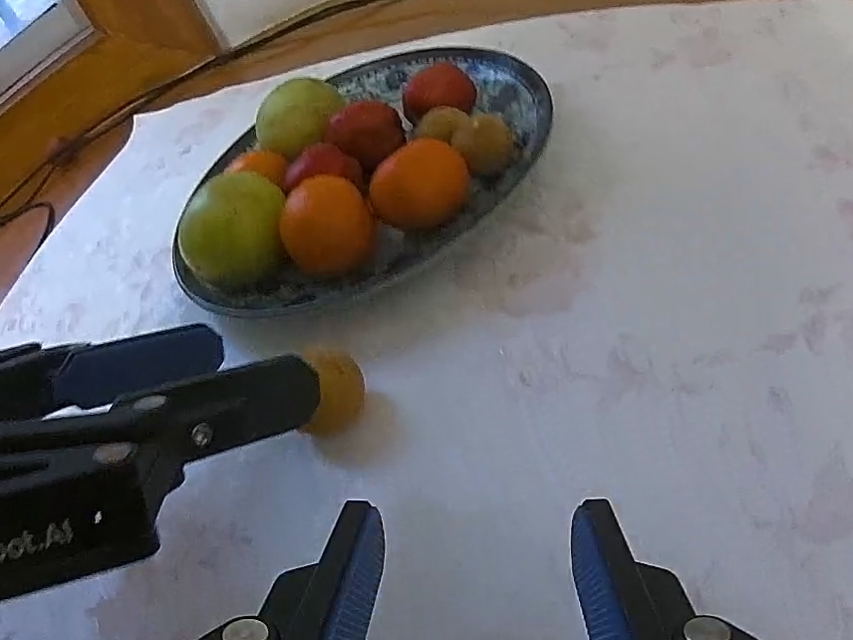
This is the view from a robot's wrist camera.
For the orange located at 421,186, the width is 3.4 centimeters.
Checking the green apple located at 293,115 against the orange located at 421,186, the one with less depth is the orange.
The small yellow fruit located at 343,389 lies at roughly 17.9 centimeters from the camera.
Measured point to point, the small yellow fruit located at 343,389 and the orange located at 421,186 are 7.3 centimeters apart.
